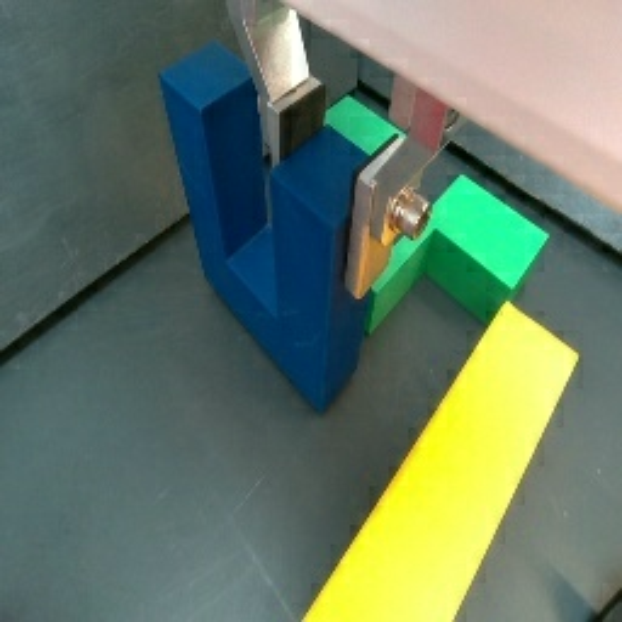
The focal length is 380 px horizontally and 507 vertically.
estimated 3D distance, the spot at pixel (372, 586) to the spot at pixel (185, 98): 16.2 cm
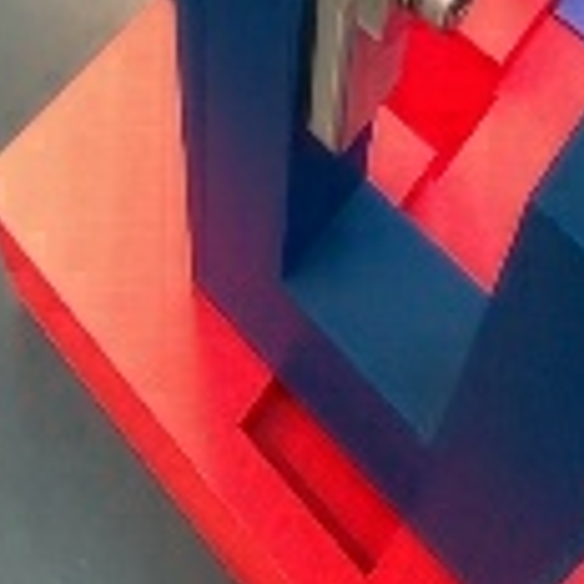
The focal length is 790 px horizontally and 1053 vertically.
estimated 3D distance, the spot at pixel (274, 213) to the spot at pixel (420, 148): 7.9 cm
